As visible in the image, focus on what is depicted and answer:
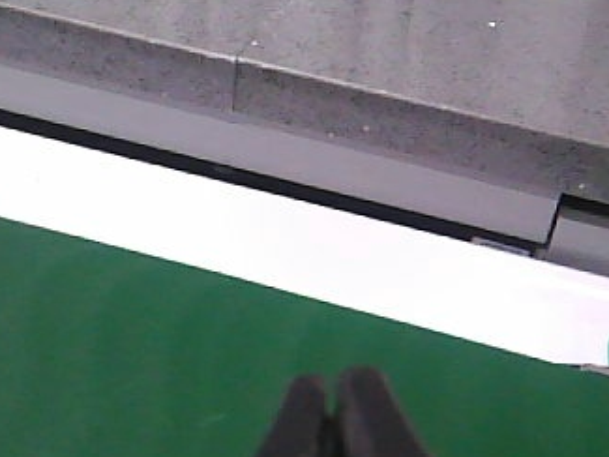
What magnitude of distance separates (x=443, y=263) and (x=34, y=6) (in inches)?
12.43

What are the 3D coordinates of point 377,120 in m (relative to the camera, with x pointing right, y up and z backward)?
(0.046, 0.068, -0.581)

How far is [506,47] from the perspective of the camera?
2.166ft

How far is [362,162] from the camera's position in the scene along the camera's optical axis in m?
0.608

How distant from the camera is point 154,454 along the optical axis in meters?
0.350

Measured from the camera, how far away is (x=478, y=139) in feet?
1.866

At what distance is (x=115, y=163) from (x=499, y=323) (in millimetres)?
279

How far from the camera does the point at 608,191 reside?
564 mm

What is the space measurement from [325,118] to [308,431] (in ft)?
1.650

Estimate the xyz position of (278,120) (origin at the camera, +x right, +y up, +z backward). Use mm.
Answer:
(-17, 70, -600)

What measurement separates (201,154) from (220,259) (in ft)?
0.332

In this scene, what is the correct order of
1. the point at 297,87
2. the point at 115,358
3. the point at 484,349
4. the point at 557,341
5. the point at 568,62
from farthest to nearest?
the point at 568,62
the point at 297,87
the point at 557,341
the point at 484,349
the point at 115,358

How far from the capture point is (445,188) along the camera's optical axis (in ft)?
1.983

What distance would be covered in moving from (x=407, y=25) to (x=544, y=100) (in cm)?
12.9

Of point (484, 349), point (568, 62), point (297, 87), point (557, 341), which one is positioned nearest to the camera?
point (484, 349)

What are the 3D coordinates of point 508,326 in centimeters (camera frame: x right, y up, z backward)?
(12.1, -5.8, -54.7)

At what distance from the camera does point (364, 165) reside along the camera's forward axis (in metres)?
0.610

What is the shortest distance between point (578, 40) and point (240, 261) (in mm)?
319

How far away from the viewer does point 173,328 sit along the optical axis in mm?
409

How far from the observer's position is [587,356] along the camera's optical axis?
0.534 metres

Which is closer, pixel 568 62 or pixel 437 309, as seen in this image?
pixel 437 309

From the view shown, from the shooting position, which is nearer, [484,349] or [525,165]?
[484,349]

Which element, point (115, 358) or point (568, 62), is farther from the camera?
point (568, 62)
